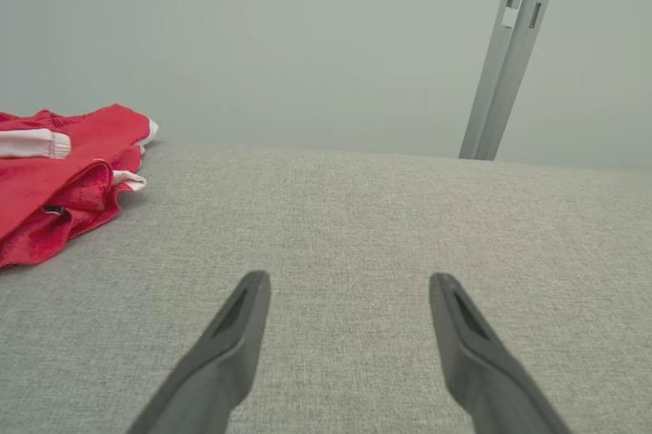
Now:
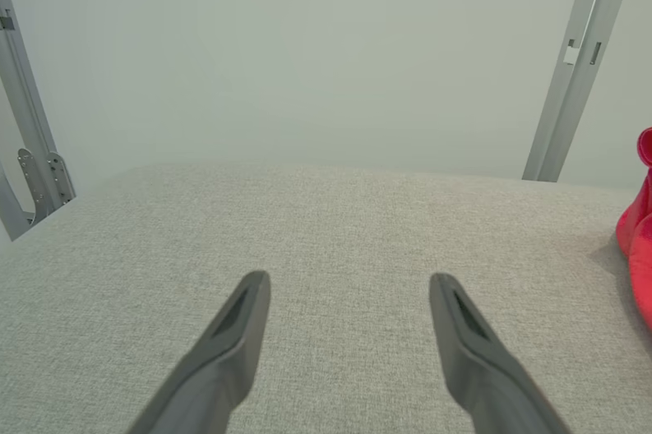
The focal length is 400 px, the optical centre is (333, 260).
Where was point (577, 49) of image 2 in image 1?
[516, 10]
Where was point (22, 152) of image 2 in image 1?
out of view
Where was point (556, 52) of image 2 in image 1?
[494, 12]
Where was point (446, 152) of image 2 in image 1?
[380, 125]
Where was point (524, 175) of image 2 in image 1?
[462, 149]
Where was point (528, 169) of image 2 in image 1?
[466, 141]
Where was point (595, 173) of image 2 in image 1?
[534, 146]
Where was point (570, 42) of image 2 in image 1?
[508, 2]
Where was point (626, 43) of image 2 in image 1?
[566, 4]
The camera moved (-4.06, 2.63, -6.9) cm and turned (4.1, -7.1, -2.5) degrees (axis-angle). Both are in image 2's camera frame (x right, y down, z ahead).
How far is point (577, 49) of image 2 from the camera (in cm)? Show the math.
Match in image 1: (516, 10)
Lens distortion: small
Corrected for the turn = (516, 10) rotated by (-4.1, 7.1, 2.5) degrees = (581, 42)
Disparity in y = 42 - 49 = -7 px, too small to triangulate
Estimated depth: about 65.5 cm
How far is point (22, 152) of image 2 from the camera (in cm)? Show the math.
Match in image 1: out of view, so can't triangulate
Estimated depth: about 78.0 cm
